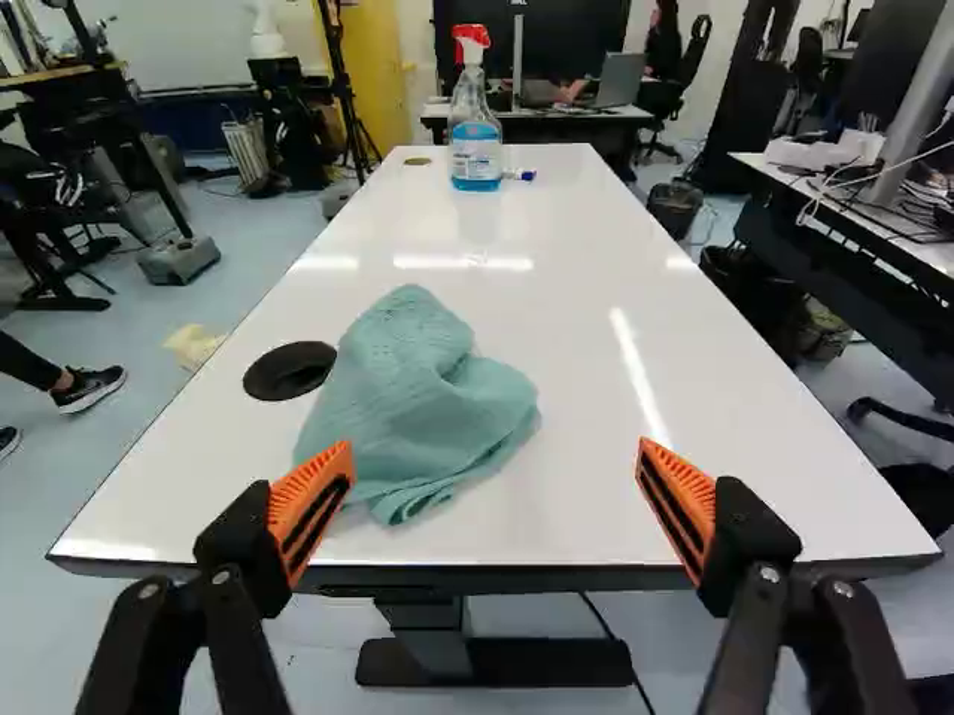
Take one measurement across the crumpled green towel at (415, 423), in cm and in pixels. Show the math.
True size ≈ 13.2 cm
Edge pixels: (337, 356), (479, 477)
Size in pixels = √((479 − 337)² + (477 − 356)²) = 187 px
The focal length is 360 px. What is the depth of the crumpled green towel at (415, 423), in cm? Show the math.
Depth = focal length × true size / size in pixels = 360 × 13.2 / 187 = 25.4 cm
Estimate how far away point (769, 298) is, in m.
1.327
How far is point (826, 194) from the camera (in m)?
0.717
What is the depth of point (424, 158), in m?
0.974
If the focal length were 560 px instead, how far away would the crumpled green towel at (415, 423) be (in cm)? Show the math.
Depth = focal length × true size / size in pixels = 560 × 13.2 / 187 = 39.5 cm
